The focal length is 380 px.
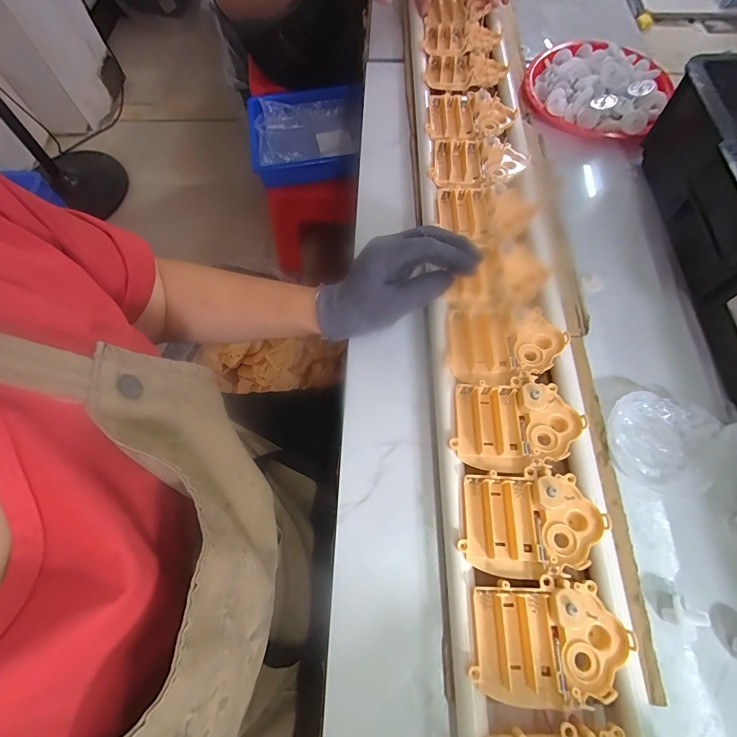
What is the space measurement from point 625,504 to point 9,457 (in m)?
0.40

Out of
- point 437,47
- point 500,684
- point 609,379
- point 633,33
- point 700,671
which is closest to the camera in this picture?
point 500,684

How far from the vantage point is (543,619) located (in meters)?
0.26

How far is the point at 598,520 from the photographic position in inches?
11.05

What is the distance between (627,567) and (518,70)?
588mm

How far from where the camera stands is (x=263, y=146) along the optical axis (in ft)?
2.77

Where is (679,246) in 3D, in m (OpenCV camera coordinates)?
(0.315, -0.123, 0.388)

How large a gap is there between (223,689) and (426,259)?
0.29m

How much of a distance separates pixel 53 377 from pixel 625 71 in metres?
0.67

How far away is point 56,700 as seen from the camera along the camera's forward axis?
13.7cm

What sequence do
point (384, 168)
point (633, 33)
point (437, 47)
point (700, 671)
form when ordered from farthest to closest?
point (633, 33), point (437, 47), point (384, 168), point (700, 671)

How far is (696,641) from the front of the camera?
0.28 meters

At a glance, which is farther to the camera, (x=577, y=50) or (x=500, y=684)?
(x=577, y=50)

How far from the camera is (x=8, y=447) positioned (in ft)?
0.52

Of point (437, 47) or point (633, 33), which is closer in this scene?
point (437, 47)

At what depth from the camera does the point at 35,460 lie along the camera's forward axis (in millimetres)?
159

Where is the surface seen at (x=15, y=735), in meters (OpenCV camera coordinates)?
(-0.117, 0.122, 0.127)

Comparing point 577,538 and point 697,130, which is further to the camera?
point 697,130

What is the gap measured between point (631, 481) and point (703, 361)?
0.500 ft

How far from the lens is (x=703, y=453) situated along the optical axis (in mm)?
320

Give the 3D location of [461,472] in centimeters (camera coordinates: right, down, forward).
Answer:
(7.2, 8.1, 29.8)

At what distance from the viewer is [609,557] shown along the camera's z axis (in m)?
0.27

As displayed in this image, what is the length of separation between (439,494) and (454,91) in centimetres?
46.0
